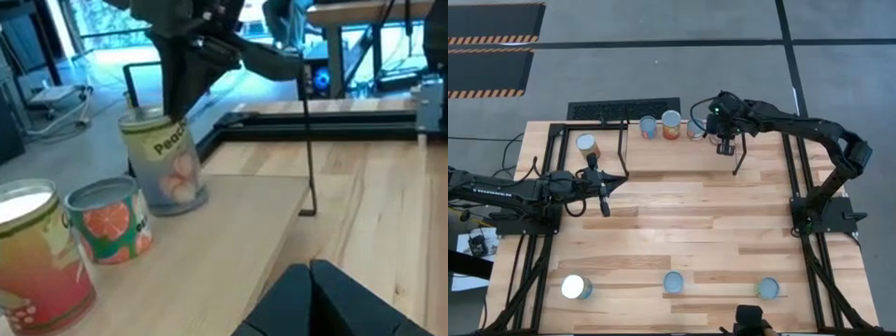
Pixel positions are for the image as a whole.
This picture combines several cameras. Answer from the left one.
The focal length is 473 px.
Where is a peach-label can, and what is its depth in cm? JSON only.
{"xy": [165, 153], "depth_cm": 46.1}
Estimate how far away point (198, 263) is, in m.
0.410
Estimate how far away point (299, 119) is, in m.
0.754
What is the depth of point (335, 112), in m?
0.772
